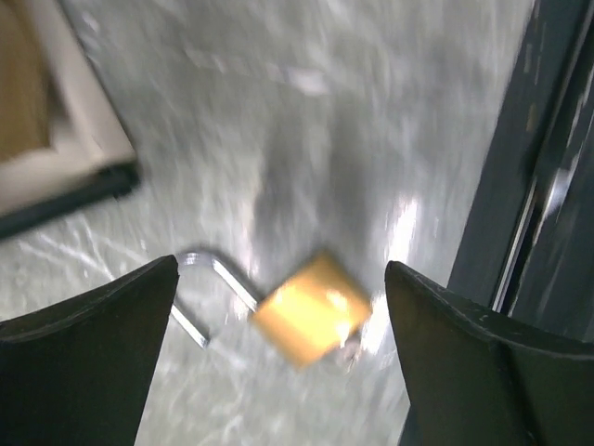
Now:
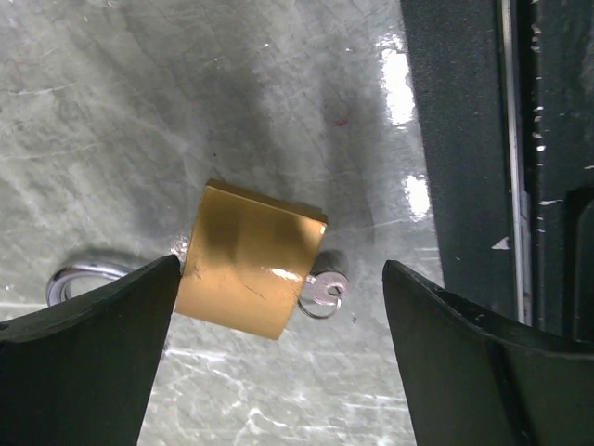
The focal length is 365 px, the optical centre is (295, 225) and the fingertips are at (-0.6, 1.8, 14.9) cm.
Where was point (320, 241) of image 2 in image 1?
[360, 323]
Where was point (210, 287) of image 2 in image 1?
[279, 313]
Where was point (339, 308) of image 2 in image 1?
[343, 373]
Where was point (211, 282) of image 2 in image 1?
[282, 310]
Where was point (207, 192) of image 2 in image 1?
[319, 260]
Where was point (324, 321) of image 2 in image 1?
[329, 376]
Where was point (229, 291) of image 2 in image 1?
[291, 322]
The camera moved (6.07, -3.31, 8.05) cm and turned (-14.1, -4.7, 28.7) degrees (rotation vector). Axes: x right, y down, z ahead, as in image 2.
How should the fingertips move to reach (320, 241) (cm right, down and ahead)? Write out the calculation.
In image 1: (360, 323)
Lens distortion: small
Corrected for the turn = (360, 323) rotated by (14.1, 4.7, -28.7) degrees = (406, 185)
Parallax in x = 406 - 320 = 86 px
Pixels from centre = 406 - 295 = 111 px
Depth = (focal length · move right - pixels from centre · move ahead) / parallax = (365 · 6.07 - 111 · 8.05) / 86 = (2215.55 - 893.55) / 86 = 1322 / 86 = 15.4 cm
Right of the camera = (x - centre x) · depth / focal length = (320 - 295) · 15.4 / 365 = 1.1 cm
Down from the camera = (y - centre y) · depth / focal length = (241 - 225) · 15.4 / 365 = 0.7 cm
Offset = (right, down, depth) - fingertips = (1.1, 0.7, 15.4) - (-0.6, 1.8, 14.9) = (1.7, -1.1, 0.5) cm
Between the fingers? maybe
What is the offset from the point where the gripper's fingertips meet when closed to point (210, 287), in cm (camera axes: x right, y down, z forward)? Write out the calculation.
In image 1: (279, 313)
Lens distortion: small
Corrected for the turn = (279, 313) rotated by (14.1, 4.7, -28.7) degrees = (329, 215)
Parallax in x = 329 - 210 = 119 px
Pixels from centre = 329 - 295 = 34 px
Depth = (focal length · move right - pixels from centre · move ahead) / parallax = (365 · 6.07 - 34 · 8.05) / 119 = (2215.55 - 273.7) / 119 = 1941.85 / 119 = 16.3 cm
Right of the camera = (x - centre x) · depth / focal length = (210 - 295) · 16.3 / 365 = -3.8 cm
Down from the camera = (y - centre y) · depth / focal length = (287 - 225) · 16.3 / 365 = 2.8 cm
Offset = (right, down, depth) - fingertips = (-3.8, 2.8, 16.3) - (-0.6, 1.8, 14.9) = (-3.2, 1.0, 1.4) cm
Between the fingers? maybe
